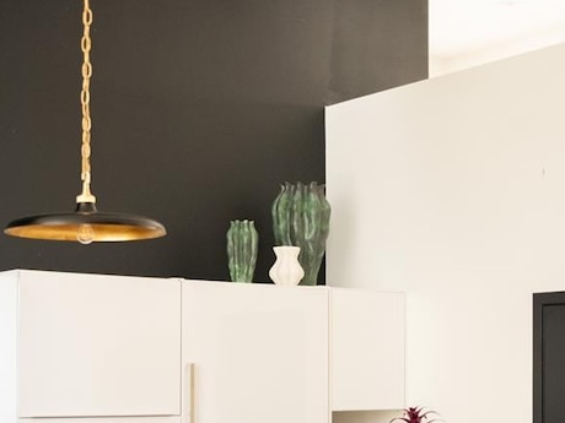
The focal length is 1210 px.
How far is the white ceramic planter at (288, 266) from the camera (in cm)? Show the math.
Edge pixels: (286, 245), (286, 287)
Actual size ≈ 18.5 cm
Size in the image = 287 - 245 = 42 px
Distance = focal length × actual size / size in the image = 1210 × 18.5 / 42 = 533.0 cm
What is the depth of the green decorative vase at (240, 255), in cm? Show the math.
Edge pixels: (243, 219), (243, 283)
Actual size ≈ 28.8 cm
Size in the image = 283 - 219 = 64 px
Distance = focal length × actual size / size in the image = 1210 × 28.8 / 64 = 544.5 cm
